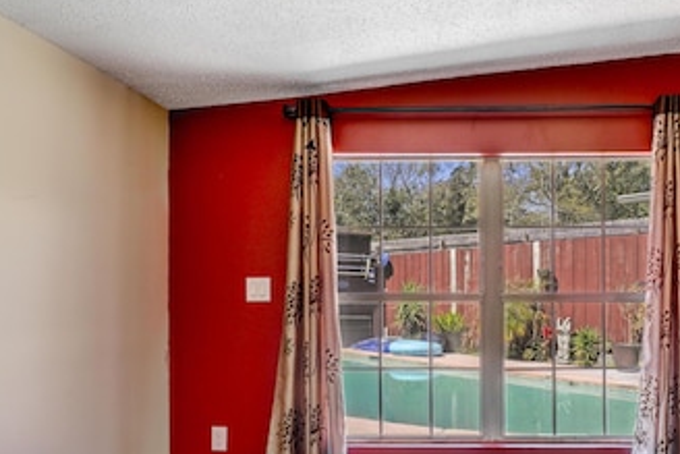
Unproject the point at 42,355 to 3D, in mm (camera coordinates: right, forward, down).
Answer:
(-1106, 2649, 503)

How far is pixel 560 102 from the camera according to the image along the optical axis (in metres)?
3.18

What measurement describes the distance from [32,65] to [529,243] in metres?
2.29

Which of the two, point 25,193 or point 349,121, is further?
point 349,121

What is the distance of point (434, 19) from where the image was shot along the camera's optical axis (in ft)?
8.52

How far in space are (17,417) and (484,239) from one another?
7.04 ft

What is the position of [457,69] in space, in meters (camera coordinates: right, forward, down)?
(0.60, 3.17, -0.78)

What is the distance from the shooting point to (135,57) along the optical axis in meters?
2.94

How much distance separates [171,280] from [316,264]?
823 mm

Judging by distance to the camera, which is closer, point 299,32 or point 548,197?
point 299,32

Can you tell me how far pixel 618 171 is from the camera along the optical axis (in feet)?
10.4

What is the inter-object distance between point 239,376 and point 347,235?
929 millimetres

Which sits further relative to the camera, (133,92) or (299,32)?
(133,92)

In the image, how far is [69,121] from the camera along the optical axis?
2900 mm

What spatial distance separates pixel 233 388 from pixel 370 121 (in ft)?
5.16

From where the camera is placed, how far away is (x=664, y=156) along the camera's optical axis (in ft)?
9.61

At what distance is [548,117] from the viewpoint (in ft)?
10.5

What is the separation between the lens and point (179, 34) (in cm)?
270

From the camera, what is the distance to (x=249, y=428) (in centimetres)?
338

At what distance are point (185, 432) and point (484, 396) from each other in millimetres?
1582

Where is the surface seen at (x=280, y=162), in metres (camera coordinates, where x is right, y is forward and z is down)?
(-0.28, 3.48, -0.33)
